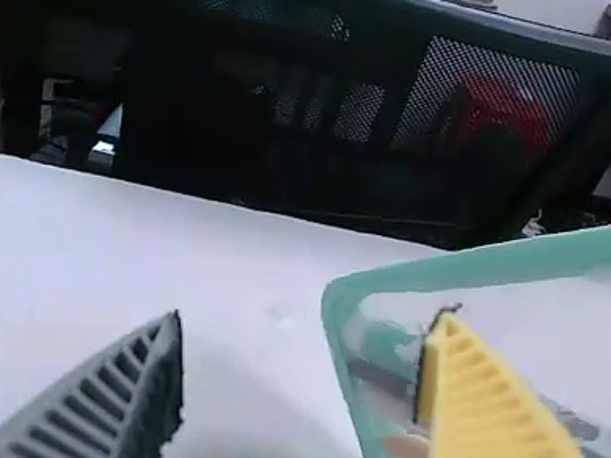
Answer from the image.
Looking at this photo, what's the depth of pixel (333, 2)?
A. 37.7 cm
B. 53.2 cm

B. 53.2 cm

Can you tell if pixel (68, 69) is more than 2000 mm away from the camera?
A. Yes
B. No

B. No

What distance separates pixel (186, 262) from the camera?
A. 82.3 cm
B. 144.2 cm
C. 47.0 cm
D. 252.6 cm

C. 47.0 cm

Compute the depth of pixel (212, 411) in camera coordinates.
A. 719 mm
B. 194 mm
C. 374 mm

C. 374 mm

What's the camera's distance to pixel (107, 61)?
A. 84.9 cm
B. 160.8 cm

B. 160.8 cm

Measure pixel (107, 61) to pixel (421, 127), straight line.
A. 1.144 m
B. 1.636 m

A. 1.144 m

